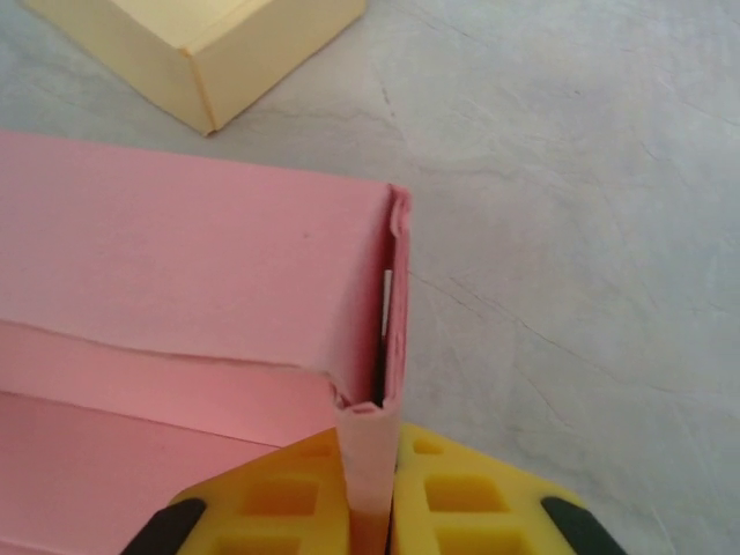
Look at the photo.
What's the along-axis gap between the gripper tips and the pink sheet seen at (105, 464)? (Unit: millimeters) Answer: 33
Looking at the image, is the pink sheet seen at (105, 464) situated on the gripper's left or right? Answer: left
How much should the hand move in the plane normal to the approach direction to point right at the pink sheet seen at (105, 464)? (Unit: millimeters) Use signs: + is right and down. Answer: [-83, 42]
